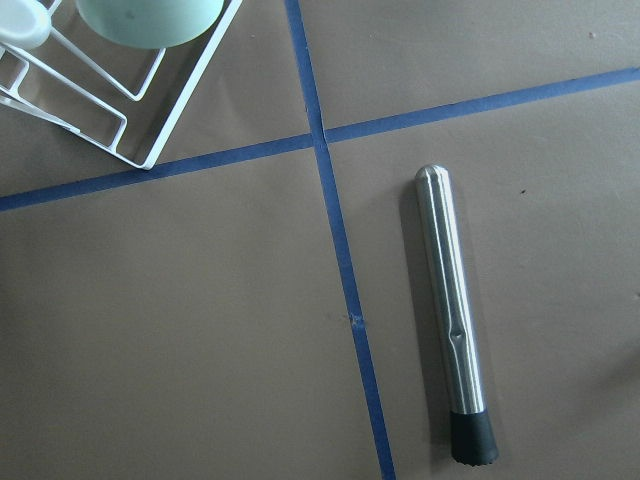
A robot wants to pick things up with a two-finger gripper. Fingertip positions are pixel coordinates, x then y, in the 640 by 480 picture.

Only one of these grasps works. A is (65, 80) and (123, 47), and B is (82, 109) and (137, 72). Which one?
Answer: A

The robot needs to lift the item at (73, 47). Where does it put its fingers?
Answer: [[85, 41], [108, 90]]

